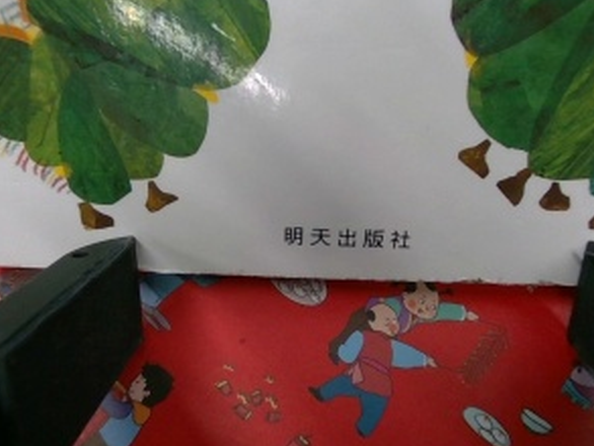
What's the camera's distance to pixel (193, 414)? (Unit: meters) 0.089 meters
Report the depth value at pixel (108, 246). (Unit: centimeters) 7.8 centimeters
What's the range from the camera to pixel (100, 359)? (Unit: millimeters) 71 millimeters
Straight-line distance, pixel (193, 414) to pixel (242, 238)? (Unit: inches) 1.5 inches
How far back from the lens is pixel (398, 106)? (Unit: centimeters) 7.1 centimeters
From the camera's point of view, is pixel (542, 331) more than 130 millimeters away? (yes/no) no
